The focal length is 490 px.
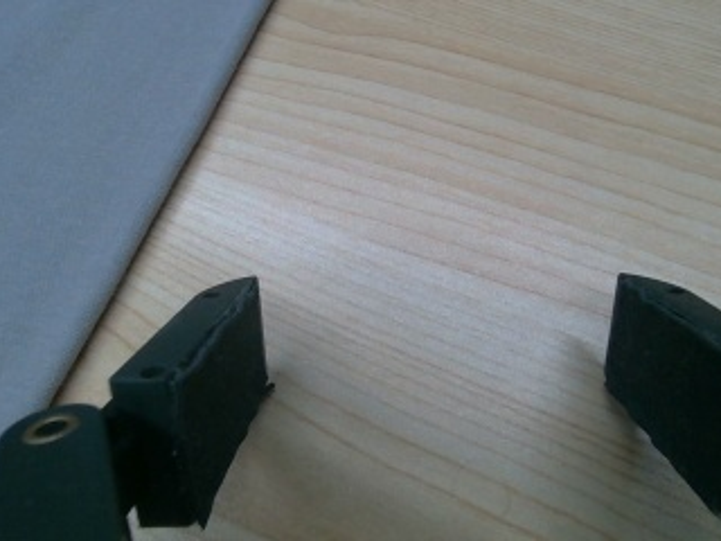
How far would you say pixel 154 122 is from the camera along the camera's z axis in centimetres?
16.2

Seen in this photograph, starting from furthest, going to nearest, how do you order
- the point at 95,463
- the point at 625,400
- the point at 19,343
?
the point at 19,343 → the point at 625,400 → the point at 95,463

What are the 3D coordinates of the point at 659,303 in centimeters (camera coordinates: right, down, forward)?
(4.9, 0.5, 7.7)

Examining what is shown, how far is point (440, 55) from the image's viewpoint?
16.0cm

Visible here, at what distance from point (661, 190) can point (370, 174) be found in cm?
8.4

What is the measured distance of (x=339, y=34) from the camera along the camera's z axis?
0.552ft

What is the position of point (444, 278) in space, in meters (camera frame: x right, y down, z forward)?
(0.023, 0.002, 0.130)

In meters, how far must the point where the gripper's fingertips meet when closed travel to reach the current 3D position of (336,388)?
0.034

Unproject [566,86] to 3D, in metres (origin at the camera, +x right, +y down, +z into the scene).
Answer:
(0.066, -0.058, 0.151)

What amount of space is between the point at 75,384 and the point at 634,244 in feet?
0.495

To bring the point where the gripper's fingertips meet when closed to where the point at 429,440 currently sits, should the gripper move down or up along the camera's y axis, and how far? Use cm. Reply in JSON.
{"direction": "down", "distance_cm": 3.4}

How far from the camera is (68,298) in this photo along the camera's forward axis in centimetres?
13.8

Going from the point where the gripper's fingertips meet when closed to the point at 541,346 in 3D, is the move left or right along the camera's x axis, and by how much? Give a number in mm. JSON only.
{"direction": "right", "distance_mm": 29}

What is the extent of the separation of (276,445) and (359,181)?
2.97 inches

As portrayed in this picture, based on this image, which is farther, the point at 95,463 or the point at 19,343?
the point at 19,343

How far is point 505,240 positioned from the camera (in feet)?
0.436

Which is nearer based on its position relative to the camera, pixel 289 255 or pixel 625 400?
pixel 625 400

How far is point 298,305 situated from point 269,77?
8.1cm

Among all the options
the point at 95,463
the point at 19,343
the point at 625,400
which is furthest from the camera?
the point at 19,343

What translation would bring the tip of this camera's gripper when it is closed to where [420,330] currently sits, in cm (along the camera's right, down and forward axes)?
(-0.2, 0.9, 1.4)

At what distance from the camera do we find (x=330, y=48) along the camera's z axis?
166 mm

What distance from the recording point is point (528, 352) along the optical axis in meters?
0.120

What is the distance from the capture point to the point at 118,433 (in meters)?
0.067

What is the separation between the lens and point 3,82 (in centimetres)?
17.7

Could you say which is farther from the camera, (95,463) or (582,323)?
(582,323)

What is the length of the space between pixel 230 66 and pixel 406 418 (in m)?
0.129
